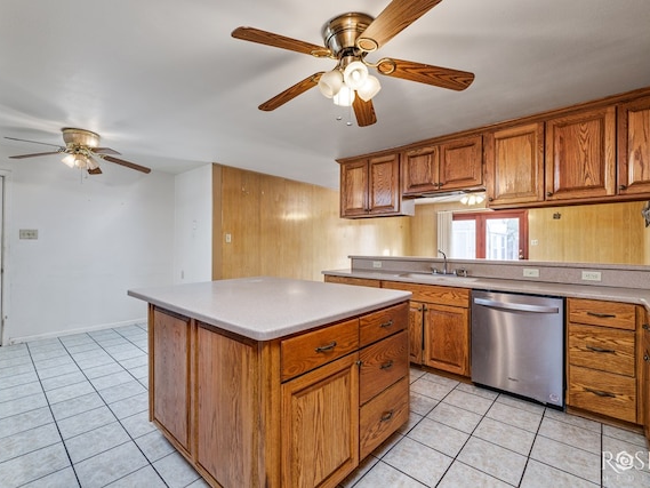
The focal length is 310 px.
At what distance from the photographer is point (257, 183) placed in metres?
4.51

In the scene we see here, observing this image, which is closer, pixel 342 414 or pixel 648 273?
pixel 342 414

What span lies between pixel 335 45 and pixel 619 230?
604 centimetres

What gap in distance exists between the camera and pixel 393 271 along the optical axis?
3.71 m

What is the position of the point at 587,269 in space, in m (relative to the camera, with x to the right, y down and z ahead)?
(2.08, 0.20, 2.57)

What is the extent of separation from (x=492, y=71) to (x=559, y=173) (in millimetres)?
1127

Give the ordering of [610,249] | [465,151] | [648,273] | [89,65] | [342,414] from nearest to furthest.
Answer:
[342,414] < [89,65] < [648,273] < [465,151] < [610,249]

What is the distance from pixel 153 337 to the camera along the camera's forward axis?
6.11 feet

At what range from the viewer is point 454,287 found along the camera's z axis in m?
2.69

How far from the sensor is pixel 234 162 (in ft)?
13.0

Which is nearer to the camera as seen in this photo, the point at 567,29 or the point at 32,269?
the point at 567,29

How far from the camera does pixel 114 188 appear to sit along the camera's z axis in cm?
409

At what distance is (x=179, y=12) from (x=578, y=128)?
2.80m

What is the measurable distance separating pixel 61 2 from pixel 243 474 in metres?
2.14

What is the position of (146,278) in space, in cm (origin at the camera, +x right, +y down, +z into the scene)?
(-260, 50, 440)

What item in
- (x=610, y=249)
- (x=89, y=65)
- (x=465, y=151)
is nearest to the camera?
(x=89, y=65)

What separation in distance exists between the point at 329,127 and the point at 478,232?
544 centimetres

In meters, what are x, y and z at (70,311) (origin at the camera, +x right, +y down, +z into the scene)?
(-3.20, 0.85, 3.75)

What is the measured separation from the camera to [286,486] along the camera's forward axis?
1208 mm

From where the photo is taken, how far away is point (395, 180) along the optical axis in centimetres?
343

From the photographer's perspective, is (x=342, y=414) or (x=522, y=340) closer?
(x=342, y=414)

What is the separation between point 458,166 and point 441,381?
6.43 feet

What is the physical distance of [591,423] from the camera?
214cm
